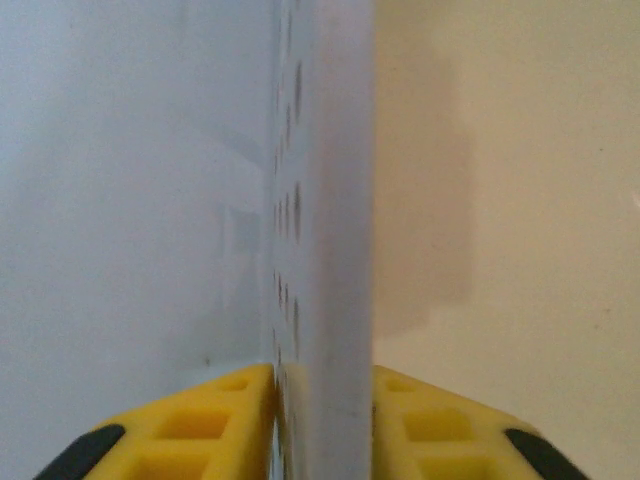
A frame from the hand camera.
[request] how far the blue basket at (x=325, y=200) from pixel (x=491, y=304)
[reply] Close to 9.4 cm.
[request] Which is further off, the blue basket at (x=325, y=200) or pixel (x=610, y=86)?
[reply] That would be pixel (x=610, y=86).
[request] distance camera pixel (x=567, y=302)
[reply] Roughly 12.8 cm.
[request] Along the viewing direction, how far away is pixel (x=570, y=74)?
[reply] I'd say 12.6 cm.
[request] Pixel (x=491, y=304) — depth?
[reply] 12.4 cm from the camera.
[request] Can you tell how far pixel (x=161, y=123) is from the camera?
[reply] Looks like 11.3 cm.
